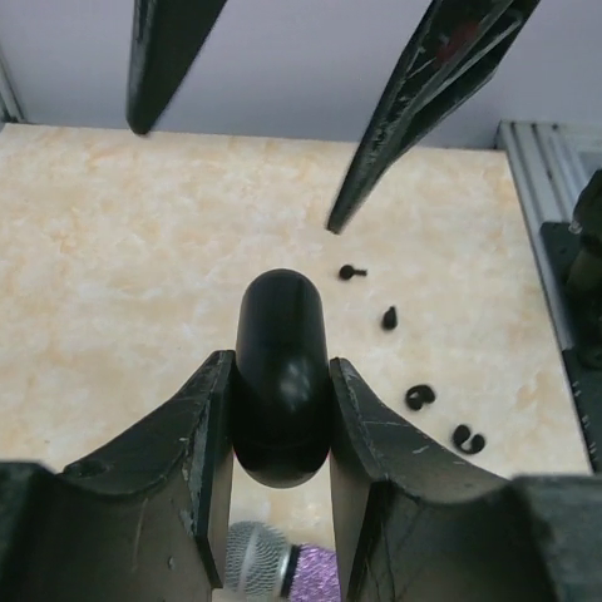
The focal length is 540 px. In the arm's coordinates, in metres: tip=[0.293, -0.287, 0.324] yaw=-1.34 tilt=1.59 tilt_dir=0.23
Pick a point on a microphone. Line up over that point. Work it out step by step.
Microphone: at (276, 570)
Spot straight below the gripper: (279, 371)
Offset right in the picture: about -0.017 m
Offset up in the picture: about 0.018 m (measured in the arm's xy plane; from this camera angle, the point appears below the landing spot)
Picture right, in the arm's axes = (cos(yaw), sin(yaw)) = (cos(-1.34), sin(-1.34)) = (0.229, -0.973)
Picture up, in the arm's axes = (-sin(yaw), cos(yaw)) = (0.973, 0.229)
Move = offset right * picture right + offset up * picture up = -0.017 * (0.229, -0.973) + 0.018 * (0.973, 0.229) = (0.014, 0.021) m
Goal = tip + move = (0.293, -0.287) + (0.014, 0.021) = (0.307, -0.266) m
Distance to move = sqrt(0.014^2 + 0.021^2) = 0.025 m
Lined up before the move (within 0.02 m)? 0.025 >= 0.02, so no
